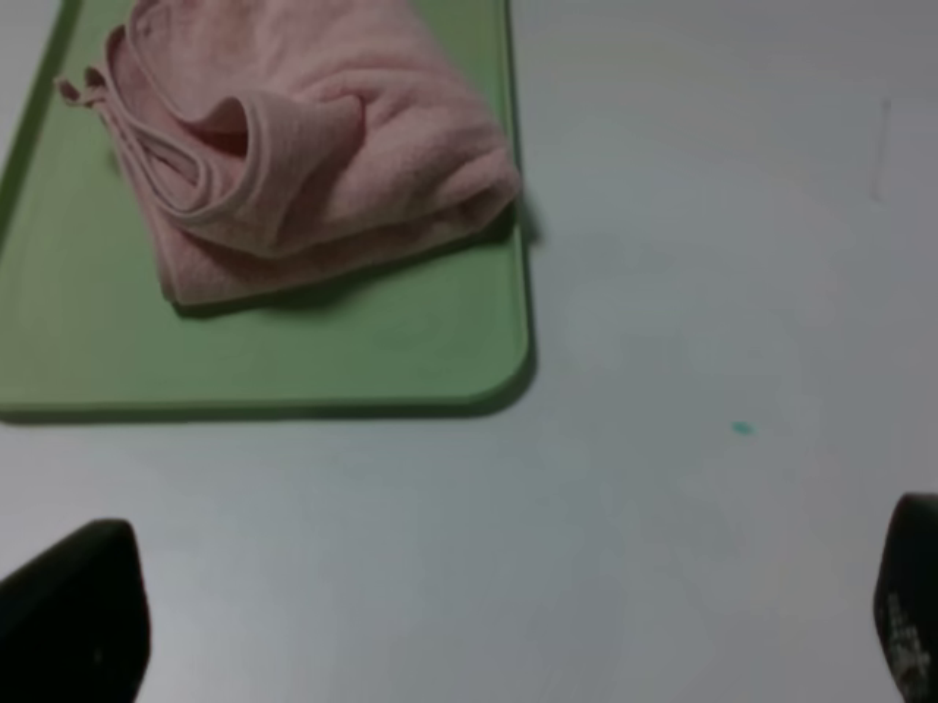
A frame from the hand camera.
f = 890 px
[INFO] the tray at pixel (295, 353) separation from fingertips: 32 centimetres
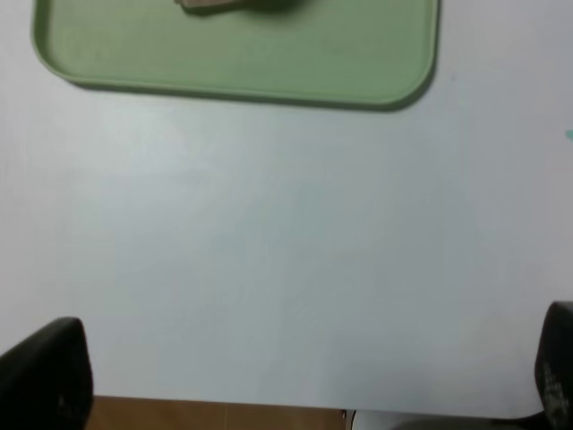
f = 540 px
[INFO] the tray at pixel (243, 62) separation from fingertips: 29 centimetres
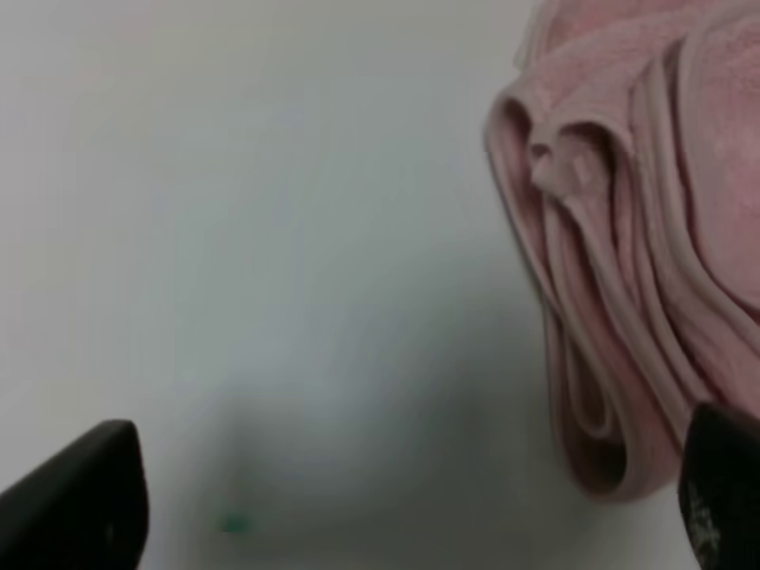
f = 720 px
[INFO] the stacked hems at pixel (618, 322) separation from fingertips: 10 centimetres
